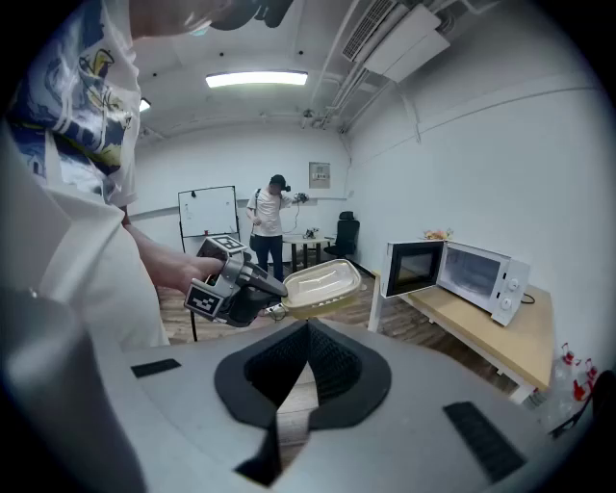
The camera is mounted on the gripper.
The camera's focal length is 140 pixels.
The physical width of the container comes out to 0.17m.
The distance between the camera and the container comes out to 0.32m.
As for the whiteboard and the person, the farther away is the whiteboard.
